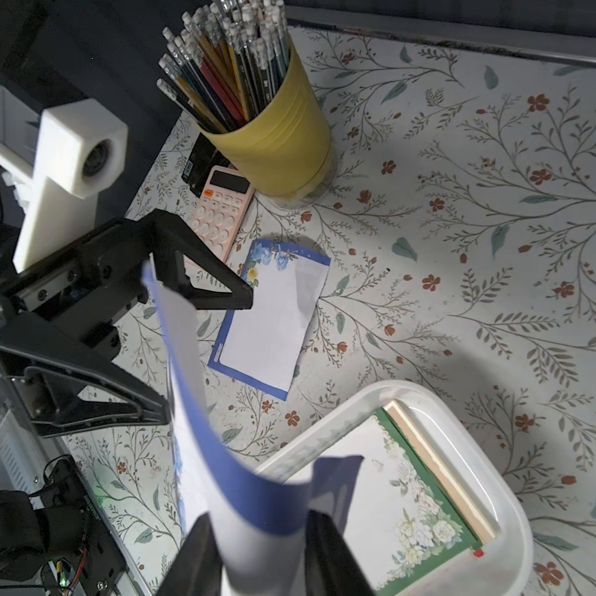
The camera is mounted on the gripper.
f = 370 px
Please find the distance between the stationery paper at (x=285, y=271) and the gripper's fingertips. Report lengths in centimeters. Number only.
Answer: 36.6
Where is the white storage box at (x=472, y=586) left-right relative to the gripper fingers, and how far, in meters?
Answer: right: 0.162
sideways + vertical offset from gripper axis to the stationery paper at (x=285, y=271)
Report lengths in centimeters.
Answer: right: 1.7, then down: 5.8
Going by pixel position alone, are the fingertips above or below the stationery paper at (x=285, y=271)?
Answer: below
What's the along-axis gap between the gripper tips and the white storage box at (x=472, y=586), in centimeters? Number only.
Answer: 11.5
